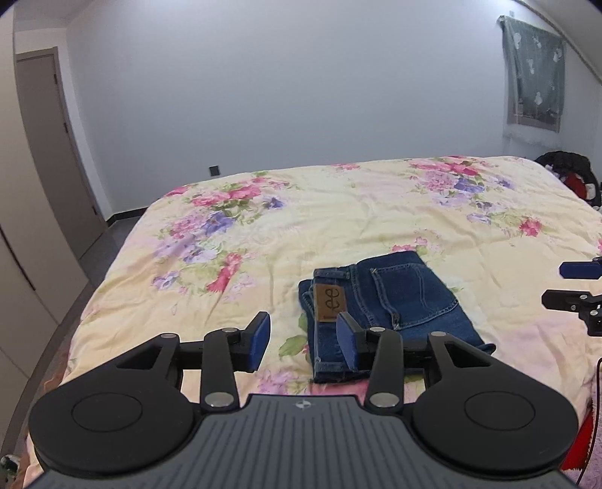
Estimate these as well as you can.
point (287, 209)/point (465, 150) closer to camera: point (287, 209)
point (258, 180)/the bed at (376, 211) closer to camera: bed at (376, 211)
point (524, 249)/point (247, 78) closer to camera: point (524, 249)
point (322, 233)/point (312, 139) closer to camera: point (322, 233)
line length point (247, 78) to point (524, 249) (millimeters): 2016
